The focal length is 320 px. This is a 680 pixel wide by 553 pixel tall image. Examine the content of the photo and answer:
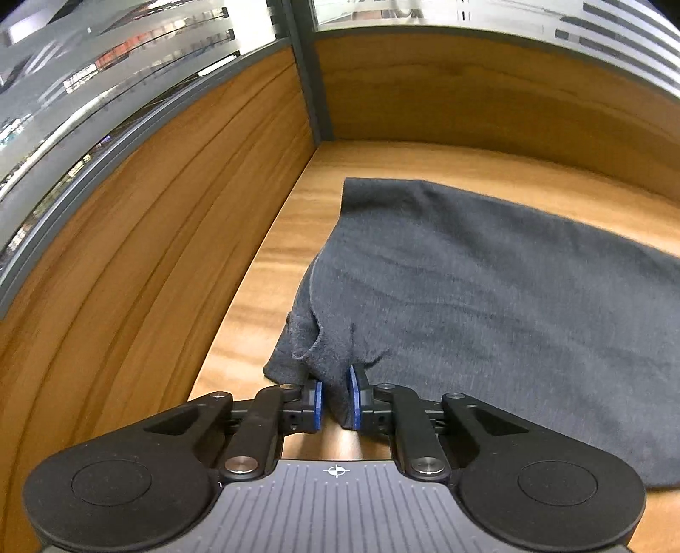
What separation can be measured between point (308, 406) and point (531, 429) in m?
0.071

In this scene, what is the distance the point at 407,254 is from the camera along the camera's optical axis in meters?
0.217

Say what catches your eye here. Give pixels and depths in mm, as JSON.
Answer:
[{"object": "wooden desk", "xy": [272, 263], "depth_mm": 251}, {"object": "dark grey garment", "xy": [489, 298], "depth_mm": 185}]

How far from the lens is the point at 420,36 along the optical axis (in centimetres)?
23.6

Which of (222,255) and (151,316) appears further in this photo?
(222,255)

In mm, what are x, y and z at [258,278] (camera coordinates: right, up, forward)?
(-59, 10, 244)

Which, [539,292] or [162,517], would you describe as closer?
[162,517]

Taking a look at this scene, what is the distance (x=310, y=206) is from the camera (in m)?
0.288

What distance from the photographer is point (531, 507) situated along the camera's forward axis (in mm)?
41

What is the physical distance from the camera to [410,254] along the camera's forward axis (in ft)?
0.714

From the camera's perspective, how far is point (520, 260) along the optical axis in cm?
19.4

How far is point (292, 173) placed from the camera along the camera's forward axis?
303 mm

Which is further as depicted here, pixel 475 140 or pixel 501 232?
pixel 475 140

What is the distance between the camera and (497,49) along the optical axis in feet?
0.724

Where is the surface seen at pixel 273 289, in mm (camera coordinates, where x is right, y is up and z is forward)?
(-45, 2, 235)

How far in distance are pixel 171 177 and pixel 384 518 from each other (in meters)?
0.191

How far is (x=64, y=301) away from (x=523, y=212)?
0.968 ft

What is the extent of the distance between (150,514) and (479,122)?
0.395 meters
